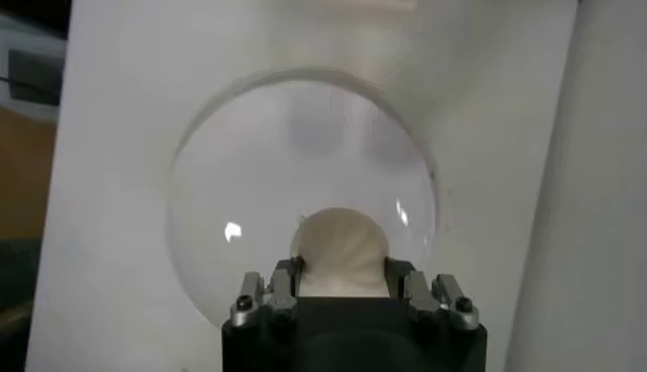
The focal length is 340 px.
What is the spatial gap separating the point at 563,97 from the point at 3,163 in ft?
4.801

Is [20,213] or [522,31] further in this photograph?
[20,213]

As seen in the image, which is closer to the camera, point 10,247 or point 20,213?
point 10,247

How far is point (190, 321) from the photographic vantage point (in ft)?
1.325

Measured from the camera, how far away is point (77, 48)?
375 millimetres

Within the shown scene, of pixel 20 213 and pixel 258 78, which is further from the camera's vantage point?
pixel 20 213

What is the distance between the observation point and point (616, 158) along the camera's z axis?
35.7cm

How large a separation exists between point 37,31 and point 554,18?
1.116 m

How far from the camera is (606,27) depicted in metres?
0.385

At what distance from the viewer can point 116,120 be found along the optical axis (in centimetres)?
38.3

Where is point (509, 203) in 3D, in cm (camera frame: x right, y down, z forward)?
(23.7, 1.8, 43.5)

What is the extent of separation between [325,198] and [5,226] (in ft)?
4.041

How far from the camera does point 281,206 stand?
40.3 centimetres

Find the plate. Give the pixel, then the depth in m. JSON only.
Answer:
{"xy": [263, 172], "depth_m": 0.397}

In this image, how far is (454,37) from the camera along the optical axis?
41.2 centimetres

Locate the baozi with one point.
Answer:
(339, 251)

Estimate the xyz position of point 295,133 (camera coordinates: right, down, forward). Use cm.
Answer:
(-3.7, -6.6, 39.4)

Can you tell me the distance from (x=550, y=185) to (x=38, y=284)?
0.637 m

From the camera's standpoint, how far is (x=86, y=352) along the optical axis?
0.394m
